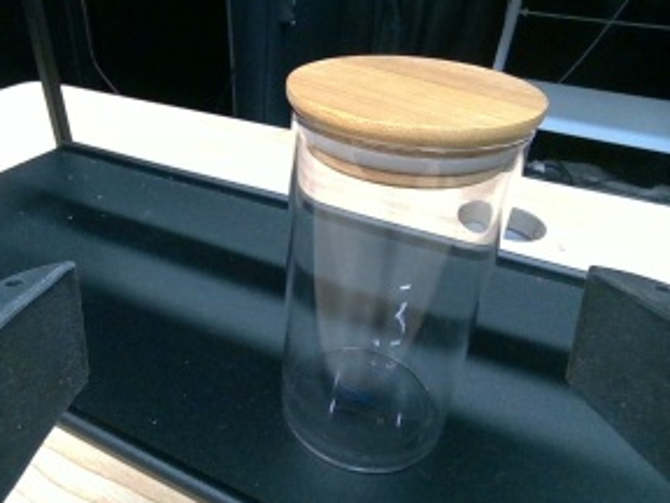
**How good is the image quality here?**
The image is a bit soft and grainy, with some bright areas and a dark background.

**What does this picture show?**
A clear, empty-looking jar with a round wooden lid stands on a black surface, with dark gripper fingers at the left and right edges.

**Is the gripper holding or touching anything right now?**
No, its fingers are apart and not touching anything.

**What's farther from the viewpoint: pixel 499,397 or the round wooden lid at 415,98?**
pixel 499,397

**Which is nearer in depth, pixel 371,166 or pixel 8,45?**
pixel 371,166

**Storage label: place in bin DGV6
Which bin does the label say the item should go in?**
Bin DGV6

